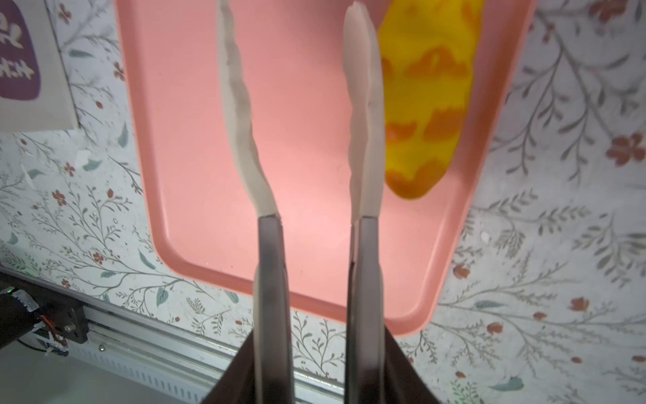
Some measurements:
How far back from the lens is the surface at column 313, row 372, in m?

0.249m

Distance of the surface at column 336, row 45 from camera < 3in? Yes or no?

no

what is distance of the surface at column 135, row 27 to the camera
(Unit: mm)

176mm

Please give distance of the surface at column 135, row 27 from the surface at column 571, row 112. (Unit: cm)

30.6cm

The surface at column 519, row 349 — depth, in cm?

18.5cm

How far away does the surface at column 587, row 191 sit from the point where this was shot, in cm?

14.4cm

